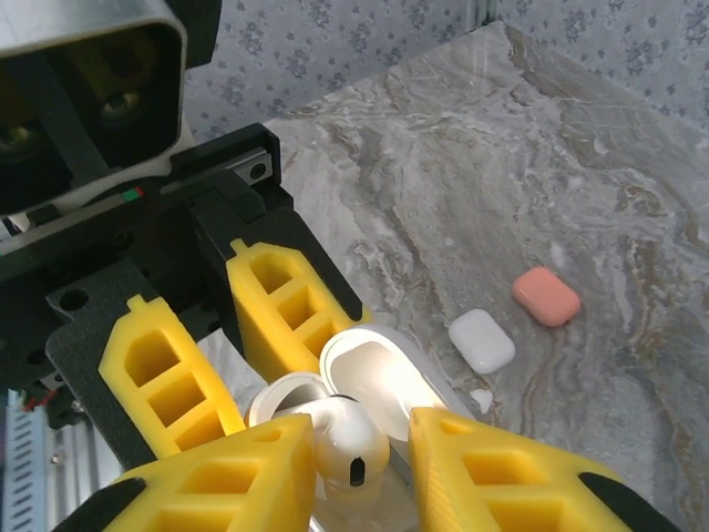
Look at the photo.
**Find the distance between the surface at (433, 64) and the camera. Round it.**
69 cm

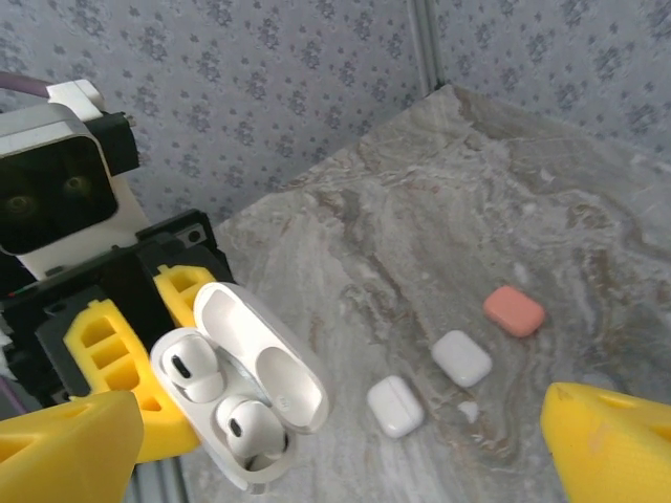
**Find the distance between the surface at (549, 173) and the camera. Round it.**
58 cm

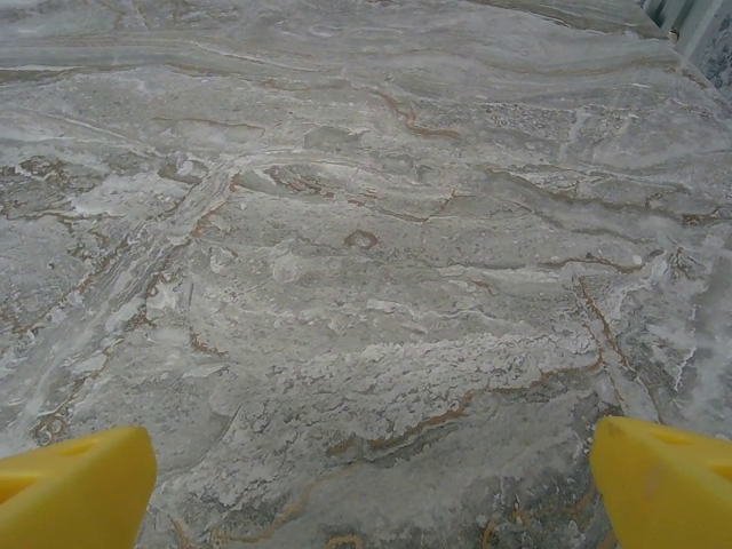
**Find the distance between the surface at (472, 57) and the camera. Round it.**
31 cm

